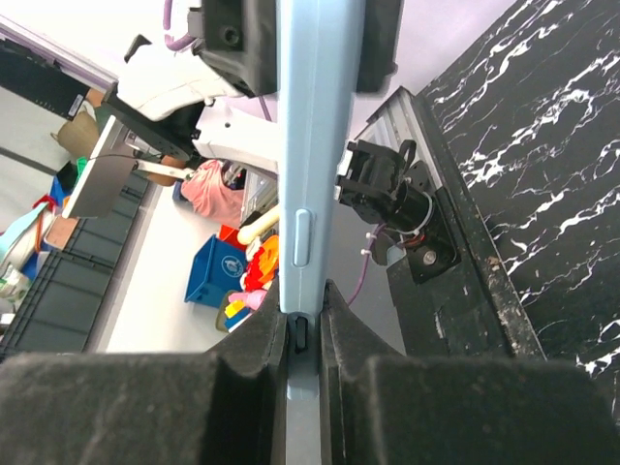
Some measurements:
Now find how far the surface at (565, 138) is from the surface at (580, 227). A rough figure will do. Say it as you would aloud.
four inches
Which has the lower depth value, the surface at (302, 349) or the surface at (300, 41)?
the surface at (300, 41)
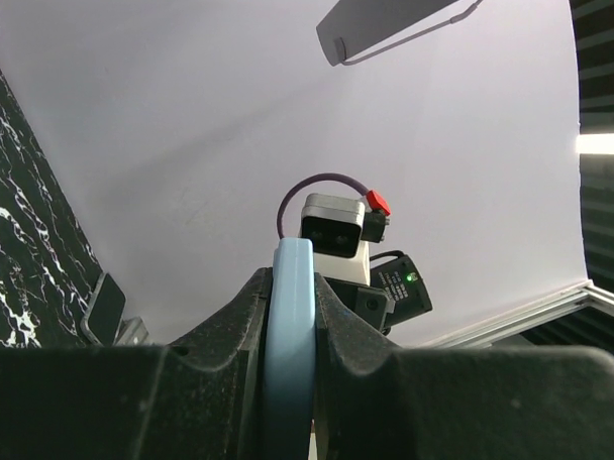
Now find how far the surface at (576, 134) is from the surface at (0, 222). A rough figure will do. Say it as you would aloud.
thirty-eight inches
Which has the lower depth value, the surface at (0, 222) or the surface at (141, 141)?
the surface at (0, 222)
